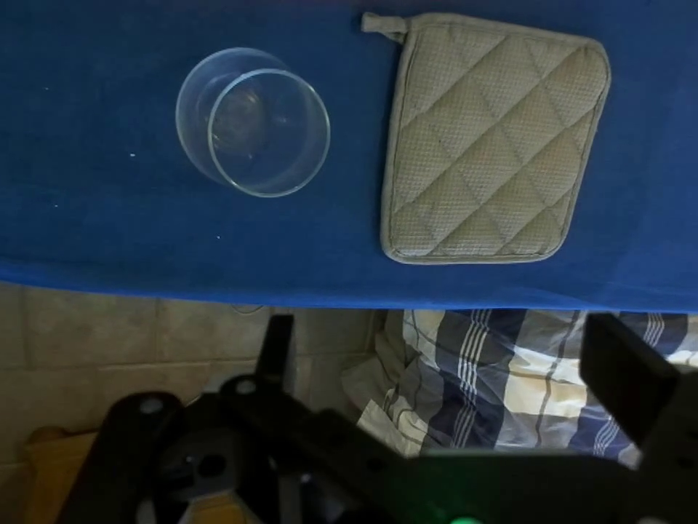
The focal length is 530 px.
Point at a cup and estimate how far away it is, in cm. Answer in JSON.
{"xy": [267, 135], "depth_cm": 39.7}
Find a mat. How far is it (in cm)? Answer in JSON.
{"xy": [498, 148], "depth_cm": 46.8}
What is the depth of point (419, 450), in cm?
115.5
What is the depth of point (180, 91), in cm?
34.6
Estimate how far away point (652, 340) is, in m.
0.944
